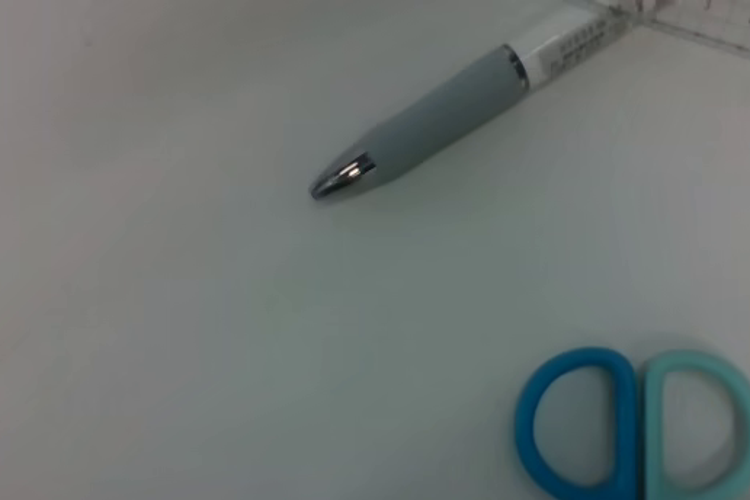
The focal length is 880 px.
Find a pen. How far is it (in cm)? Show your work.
Location: (573, 32)
Opposite edges: (452, 77), (481, 124)
Size in the image = sqrt((481 - 452)**2 + (124 - 77)**2) = 55 px
Physical size ~ 1.2 cm
Depth = focal length * physical size / size in the image = 880 * 1.2 / 55 = 19.2 cm
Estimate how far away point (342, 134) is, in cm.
21.0
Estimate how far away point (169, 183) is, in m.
0.212
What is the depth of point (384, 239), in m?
0.206
